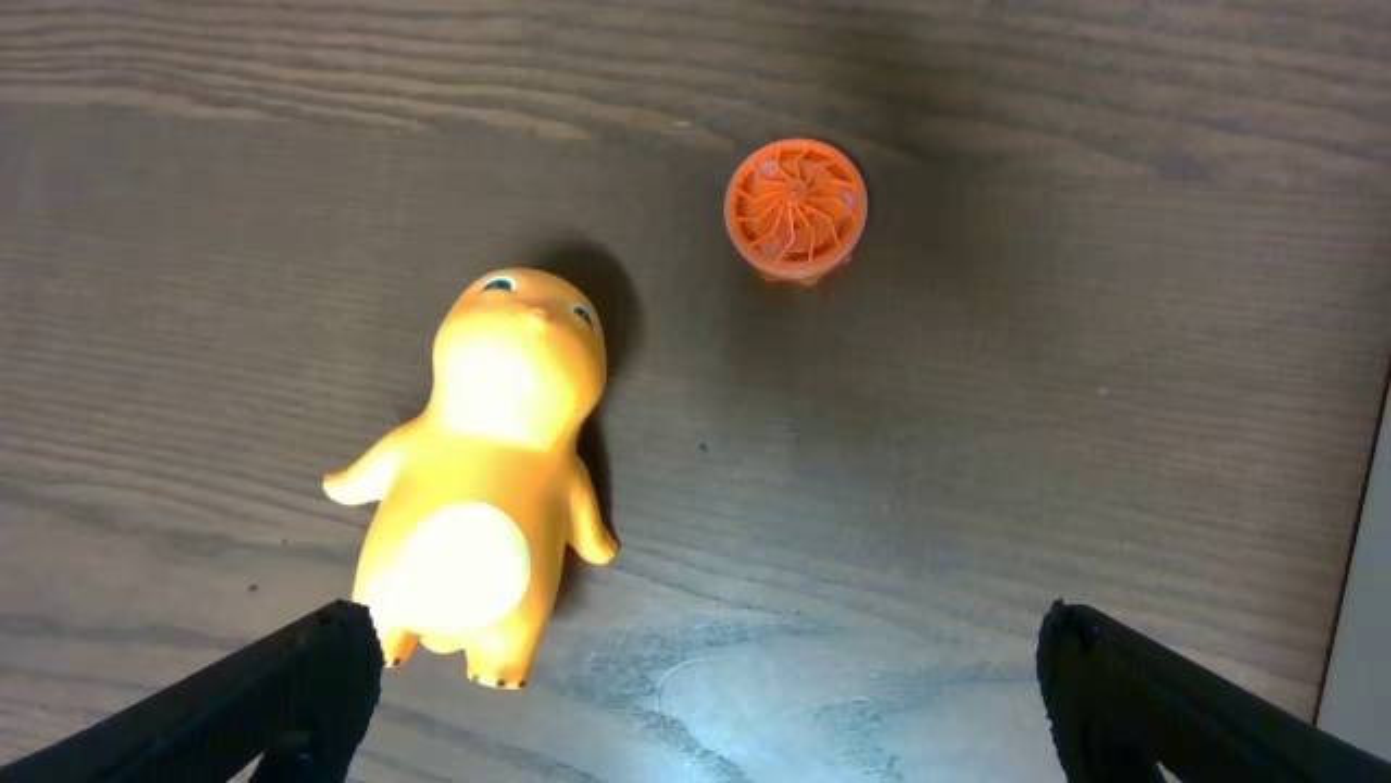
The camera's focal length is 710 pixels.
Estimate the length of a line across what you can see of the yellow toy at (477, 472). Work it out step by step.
Physical span ~ 8.7 cm
Endpoints: (408, 424), (606, 562)
Span in pixels = sqrt((606 - 408)**2 + (562 - 424)**2) = 241 px
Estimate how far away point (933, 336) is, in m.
0.27
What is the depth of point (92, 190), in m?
0.33
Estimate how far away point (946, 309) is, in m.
0.27
